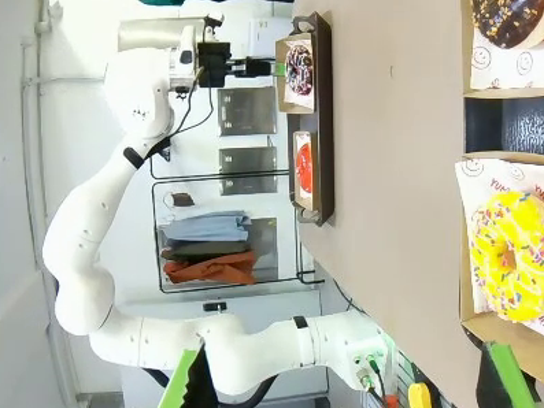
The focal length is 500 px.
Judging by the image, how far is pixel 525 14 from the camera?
0.270 meters

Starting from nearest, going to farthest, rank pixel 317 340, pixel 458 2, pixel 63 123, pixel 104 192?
1. pixel 458 2
2. pixel 104 192
3. pixel 317 340
4. pixel 63 123

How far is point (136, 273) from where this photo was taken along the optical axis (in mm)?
4452

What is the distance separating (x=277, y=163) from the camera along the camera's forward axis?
4522 millimetres

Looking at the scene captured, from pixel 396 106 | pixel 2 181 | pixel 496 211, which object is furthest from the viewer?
pixel 2 181

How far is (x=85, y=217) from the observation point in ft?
2.914

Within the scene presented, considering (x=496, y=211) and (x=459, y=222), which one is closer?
(x=496, y=211)

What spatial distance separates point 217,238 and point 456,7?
4.160 meters

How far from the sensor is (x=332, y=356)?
3.365 feet

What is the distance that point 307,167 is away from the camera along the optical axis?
912 mm

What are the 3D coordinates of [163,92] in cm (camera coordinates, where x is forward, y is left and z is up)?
(91.7, 20.8, 21.1)

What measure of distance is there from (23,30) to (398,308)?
4.119 m

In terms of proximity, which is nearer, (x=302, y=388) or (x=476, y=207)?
(x=476, y=207)

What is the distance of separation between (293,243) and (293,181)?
11.717 feet

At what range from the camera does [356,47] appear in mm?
710

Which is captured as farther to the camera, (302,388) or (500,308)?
(302,388)

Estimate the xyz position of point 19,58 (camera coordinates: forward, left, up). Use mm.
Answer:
(3621, 2099, 1192)

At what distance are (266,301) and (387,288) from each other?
4.015 m

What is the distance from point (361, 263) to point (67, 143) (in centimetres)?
397.8

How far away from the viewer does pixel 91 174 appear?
4.239 metres

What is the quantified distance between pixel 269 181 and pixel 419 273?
400.5 cm

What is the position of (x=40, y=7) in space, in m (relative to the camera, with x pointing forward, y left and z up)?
(3.884, 2.107, 1.740)

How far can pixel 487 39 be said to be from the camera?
317 mm
